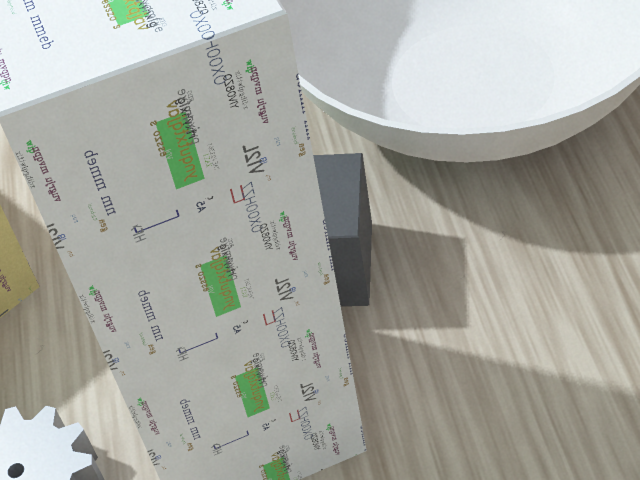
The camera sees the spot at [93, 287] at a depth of 31.7cm.
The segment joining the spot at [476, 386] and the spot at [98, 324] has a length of 16.4cm.
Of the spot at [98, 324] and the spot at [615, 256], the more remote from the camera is the spot at [615, 256].
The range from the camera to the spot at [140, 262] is 31.7cm.
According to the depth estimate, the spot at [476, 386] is 44.0cm from the camera.
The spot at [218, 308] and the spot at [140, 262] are 3.4cm apart.
